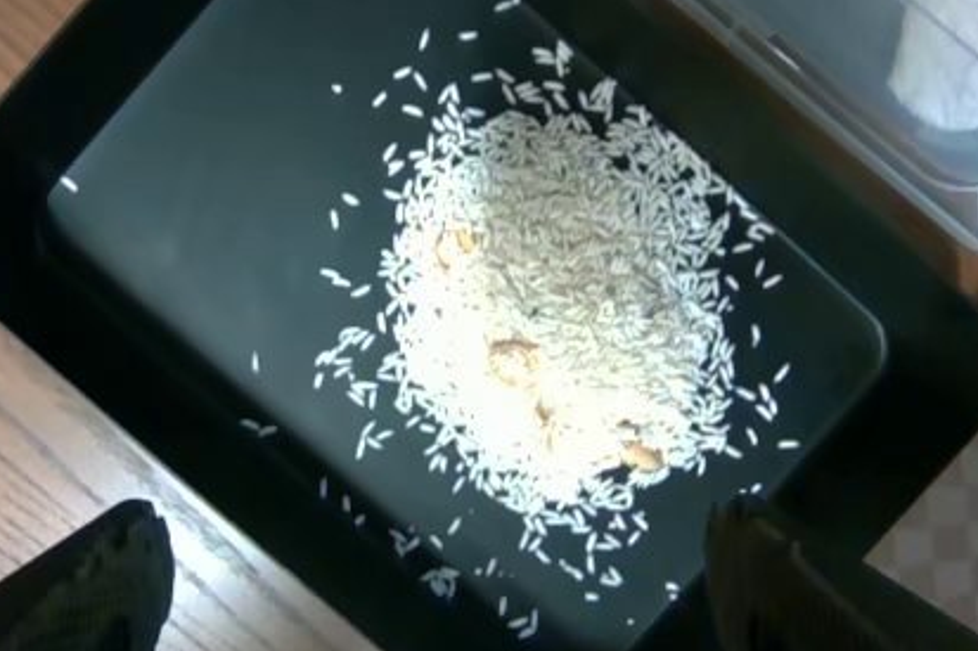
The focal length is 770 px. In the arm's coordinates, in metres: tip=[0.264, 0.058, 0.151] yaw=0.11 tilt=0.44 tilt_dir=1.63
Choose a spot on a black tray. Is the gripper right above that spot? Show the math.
Black tray: pixel (55, 254)
Where the gripper would land: (417, 362)
Gap right in the image ~ -0.120 m
Gap up in the image ~ 0.034 m
Image right, in the arm's axes = (cos(yaw), sin(yaw)) = (cos(0.11), sin(0.11)) = (0.994, 0.110)
Image up, in the arm's axes = (-sin(yaw), cos(yaw)) = (-0.110, 0.994)
Move = gap right * image right + gap up * image up = -0.120 * (0.994, 0.110) + 0.034 * (-0.110, 0.994) = (-0.123, 0.021) m
Target = tip + move = (0.264, 0.058) + (-0.123, 0.021) = (0.141, 0.079) m
Distance to move = sqrt((-0.123)**2 + 0.021**2) = 0.125 m
Lined up (within 0.02 m)? 0.125 >= 0.02, so no
